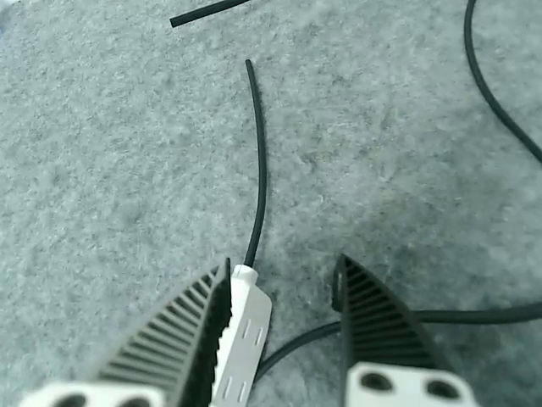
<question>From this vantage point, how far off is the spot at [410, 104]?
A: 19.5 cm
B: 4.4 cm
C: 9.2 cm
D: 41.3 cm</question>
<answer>A</answer>
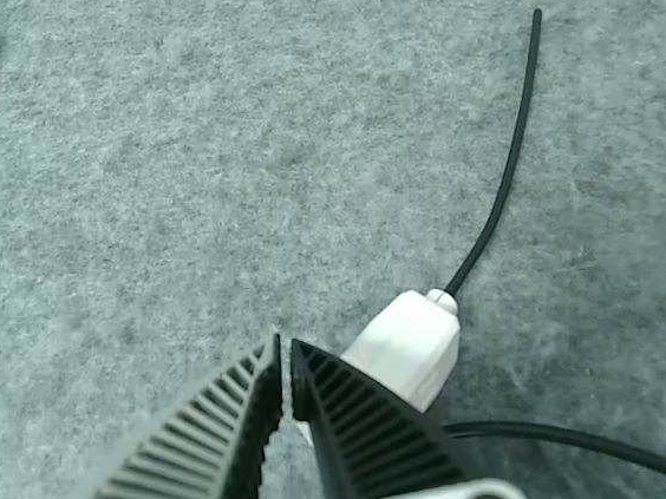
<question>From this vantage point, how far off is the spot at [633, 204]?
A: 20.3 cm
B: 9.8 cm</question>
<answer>A</answer>
